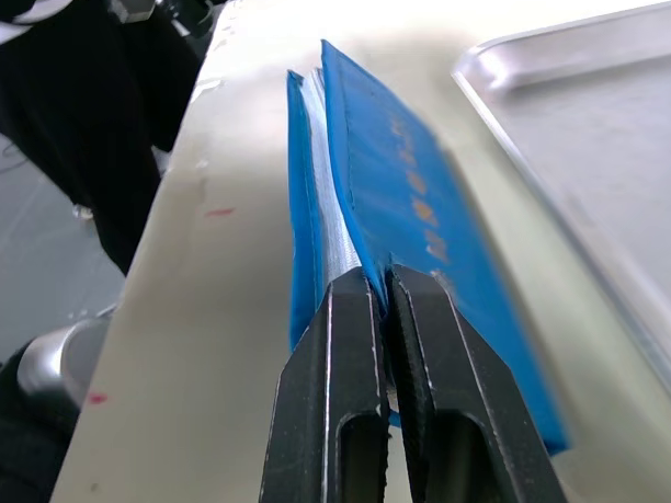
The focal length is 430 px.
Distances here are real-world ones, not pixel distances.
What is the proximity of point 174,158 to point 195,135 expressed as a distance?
29 mm

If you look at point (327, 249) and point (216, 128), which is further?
point (216, 128)

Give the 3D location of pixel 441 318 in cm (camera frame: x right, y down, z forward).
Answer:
(1.7, 1.1, 7.1)

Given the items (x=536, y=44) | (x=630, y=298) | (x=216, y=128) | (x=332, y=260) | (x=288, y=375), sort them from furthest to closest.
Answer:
(x=216, y=128) → (x=536, y=44) → (x=630, y=298) → (x=332, y=260) → (x=288, y=375)

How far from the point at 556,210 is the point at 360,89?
103 mm

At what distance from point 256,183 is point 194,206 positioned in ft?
0.132

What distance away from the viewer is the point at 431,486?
0.063 metres

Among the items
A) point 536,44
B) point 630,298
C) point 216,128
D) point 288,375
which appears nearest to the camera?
point 288,375

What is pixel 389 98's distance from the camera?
20.9 centimetres

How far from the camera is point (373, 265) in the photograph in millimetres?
93

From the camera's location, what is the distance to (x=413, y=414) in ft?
0.208

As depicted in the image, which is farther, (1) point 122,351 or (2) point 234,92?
(2) point 234,92

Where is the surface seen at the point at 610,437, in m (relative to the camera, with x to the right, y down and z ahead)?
(0.083, 0.056, 0.129)

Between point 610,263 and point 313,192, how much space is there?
0.402 feet

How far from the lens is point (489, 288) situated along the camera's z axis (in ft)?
0.536

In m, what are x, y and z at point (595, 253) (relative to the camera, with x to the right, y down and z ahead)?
(0.104, 0.001, 0.171)

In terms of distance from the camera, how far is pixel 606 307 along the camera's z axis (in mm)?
159

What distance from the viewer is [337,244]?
114 millimetres

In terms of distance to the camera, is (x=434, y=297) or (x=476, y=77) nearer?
(x=434, y=297)

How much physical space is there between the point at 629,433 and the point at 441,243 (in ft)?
0.270

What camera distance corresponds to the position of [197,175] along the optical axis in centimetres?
28.9

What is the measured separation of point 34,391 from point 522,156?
14.40 inches

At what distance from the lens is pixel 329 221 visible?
0.124 meters
